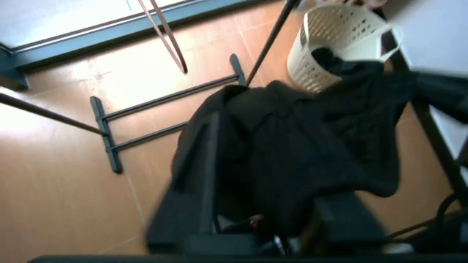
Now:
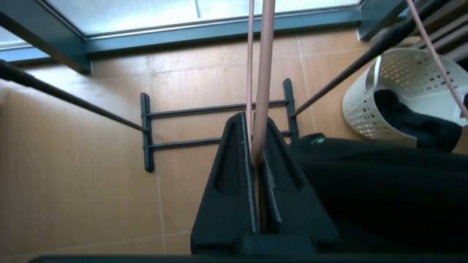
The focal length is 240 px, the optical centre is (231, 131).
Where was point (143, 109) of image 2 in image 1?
[97, 112]
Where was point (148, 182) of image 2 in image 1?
[119, 183]
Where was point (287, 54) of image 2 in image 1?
[227, 32]
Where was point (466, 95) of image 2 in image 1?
[381, 36]
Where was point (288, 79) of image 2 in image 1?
[233, 55]
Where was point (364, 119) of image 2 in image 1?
[307, 75]
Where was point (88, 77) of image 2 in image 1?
[25, 93]
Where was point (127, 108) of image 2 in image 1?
[79, 115]
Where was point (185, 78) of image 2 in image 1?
[132, 73]
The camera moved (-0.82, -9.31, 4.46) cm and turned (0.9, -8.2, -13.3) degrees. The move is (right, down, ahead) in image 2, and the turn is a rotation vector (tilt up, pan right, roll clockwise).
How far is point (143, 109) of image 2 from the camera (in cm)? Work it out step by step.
Same point in image 1: (97, 112)
Lens distortion: small
Corrected for the turn = (97, 112) rotated by (-0.9, 8.2, 13.3) degrees = (146, 92)
Parallax in y = 92 - 109 = -17 px
Pixels from centre = 92 - 131 = -39 px
Depth = (focal length * move down - pixels from centre * move ahead) / parallax = (240 * (-9.31) - (-39) * 4.46) / (-17) = (-2234.4 - (-173.94)) / (-17) = -2060.46 / (-17) = 121.2 cm
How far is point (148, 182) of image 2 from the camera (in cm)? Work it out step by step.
Same point in image 1: (119, 183)
Lens distortion: small
Corrected for the turn = (119, 183) rotated by (-0.9, 8.2, 13.3) degrees = (149, 162)
Parallax in y = 162 - 182 = -20 px
Pixels from centre = 162 - 131 = 31 px
Depth = (focal length * move down - pixels from centre * move ahead) / parallax = (240 * (-9.31) - 31 * 4.46) / (-20) = (-2234.4 - 138.26) / (-20) = -2372.66 / (-20) = 118.6 cm
